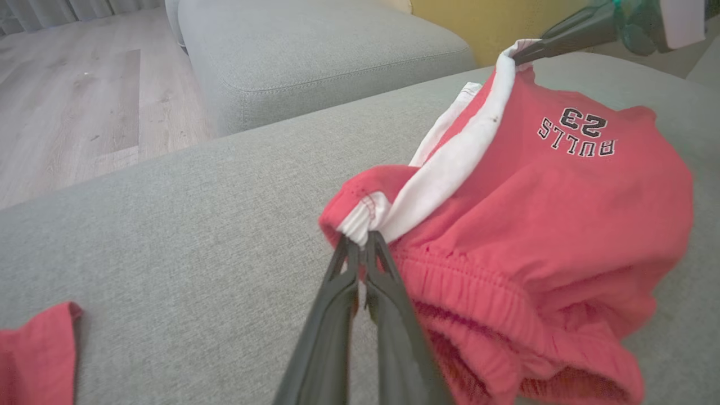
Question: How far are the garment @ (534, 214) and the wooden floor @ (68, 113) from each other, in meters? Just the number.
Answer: 1.661

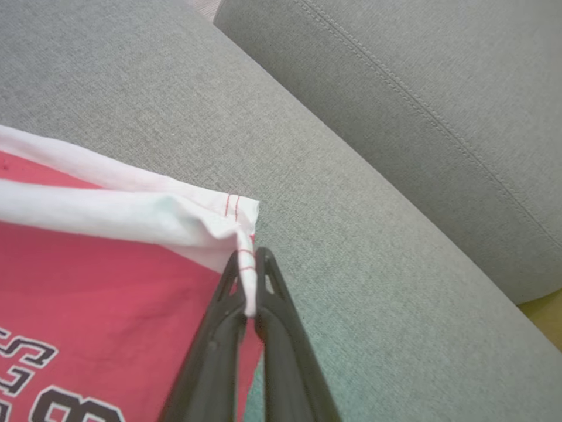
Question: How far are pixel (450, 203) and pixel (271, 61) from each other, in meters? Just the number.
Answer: 0.265

